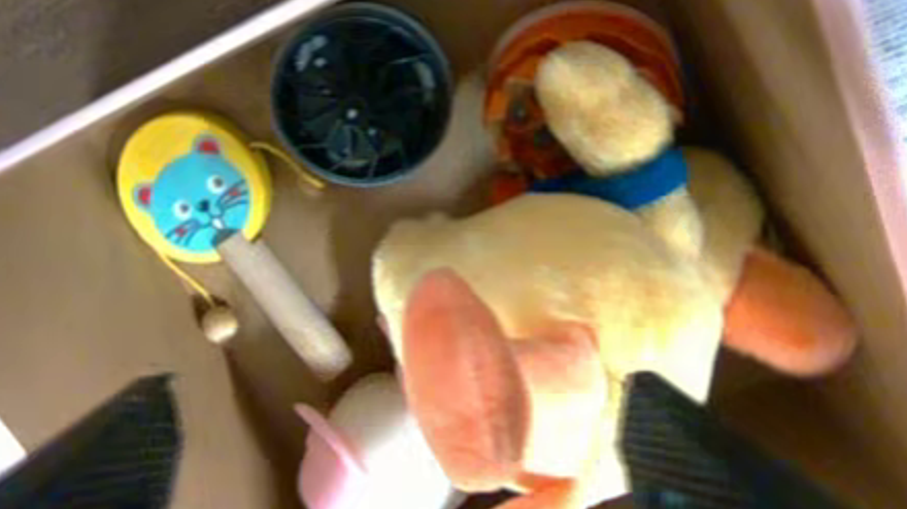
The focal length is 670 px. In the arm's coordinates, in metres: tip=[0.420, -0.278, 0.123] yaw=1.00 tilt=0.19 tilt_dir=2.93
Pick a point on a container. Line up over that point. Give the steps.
Container: pixel (1, 293)
Where the gripper would land: (429, 166)
Offset right in the image ≈ -0.098 m
Offset up in the image ≈ -0.013 m
Image right, in the arm's axes = (cos(yaw), sin(yaw)) = (cos(1.00), sin(1.00)) = (0.540, 0.841)
Image up, in the arm's axes = (-sin(yaw), cos(yaw)) = (-0.841, 0.540)
Move = offset right × image right + offset up × image up = -0.098 × (0.540, 0.841) + (-0.013) × (-0.841, 0.540) = (-0.042, -0.089) m
Target = tip + move = (0.420, -0.278) + (-0.042, -0.089) = (0.378, -0.367) m
Length of the move = √((-0.042)² + (-0.089)²) = 0.098 m
Lined up to begin with (within 0.02 m)? 0.098 ≥ 0.02, so no
